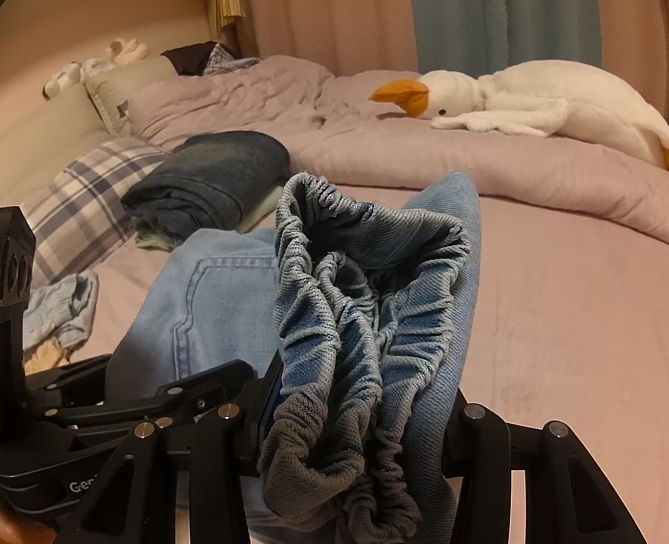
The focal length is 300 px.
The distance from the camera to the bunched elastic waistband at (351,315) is 9 cm.
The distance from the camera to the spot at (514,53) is 73 cm.
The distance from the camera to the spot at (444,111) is 53 cm.
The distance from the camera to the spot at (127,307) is 29 cm.
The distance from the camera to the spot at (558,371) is 16 cm.
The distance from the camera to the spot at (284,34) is 99 cm.
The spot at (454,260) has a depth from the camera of 9 cm.
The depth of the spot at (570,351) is 17 cm.
